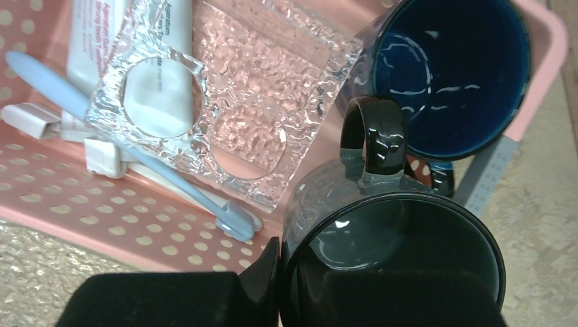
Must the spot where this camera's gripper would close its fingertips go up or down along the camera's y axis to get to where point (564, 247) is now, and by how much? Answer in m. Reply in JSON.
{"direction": "down", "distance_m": 0.041}

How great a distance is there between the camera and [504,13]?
0.475 feet

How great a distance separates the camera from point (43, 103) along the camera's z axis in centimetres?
19.9

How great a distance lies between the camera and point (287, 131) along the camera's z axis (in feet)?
0.483

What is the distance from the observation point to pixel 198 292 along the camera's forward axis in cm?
3.4

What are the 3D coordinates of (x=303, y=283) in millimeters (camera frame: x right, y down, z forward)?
(3, 35, 89)

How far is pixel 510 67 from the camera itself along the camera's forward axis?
155 millimetres

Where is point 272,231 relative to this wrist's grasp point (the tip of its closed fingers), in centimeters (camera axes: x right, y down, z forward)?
(-1.5, 1.6, 9.3)

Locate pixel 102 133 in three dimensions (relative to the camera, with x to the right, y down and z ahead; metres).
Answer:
(-0.123, -0.021, 0.189)

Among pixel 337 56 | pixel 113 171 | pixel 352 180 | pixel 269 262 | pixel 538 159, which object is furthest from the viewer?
pixel 538 159

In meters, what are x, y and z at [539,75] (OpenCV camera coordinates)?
(0.132, -0.049, 0.157)

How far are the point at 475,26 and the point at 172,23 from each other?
0.174 meters

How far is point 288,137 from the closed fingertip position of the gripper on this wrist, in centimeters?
5.1

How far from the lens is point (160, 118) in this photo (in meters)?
0.195

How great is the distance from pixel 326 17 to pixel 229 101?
0.393 feet

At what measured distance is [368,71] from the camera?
0.462ft

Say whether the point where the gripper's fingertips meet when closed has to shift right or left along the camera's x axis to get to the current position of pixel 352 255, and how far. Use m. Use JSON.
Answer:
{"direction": "right", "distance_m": 0.034}

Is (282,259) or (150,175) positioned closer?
(282,259)

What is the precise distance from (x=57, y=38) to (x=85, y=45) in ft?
0.102

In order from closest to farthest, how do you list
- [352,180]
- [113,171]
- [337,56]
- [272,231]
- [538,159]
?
1. [352,180]
2. [337,56]
3. [113,171]
4. [272,231]
5. [538,159]

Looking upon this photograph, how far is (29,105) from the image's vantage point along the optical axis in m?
0.190

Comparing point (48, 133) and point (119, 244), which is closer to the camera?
point (119, 244)

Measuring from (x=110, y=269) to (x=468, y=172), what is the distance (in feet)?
0.877

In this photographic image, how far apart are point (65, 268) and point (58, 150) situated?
95mm

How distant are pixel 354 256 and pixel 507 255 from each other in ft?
0.683

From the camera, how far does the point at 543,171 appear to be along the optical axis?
10.36 inches

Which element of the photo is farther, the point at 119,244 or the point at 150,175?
the point at 150,175
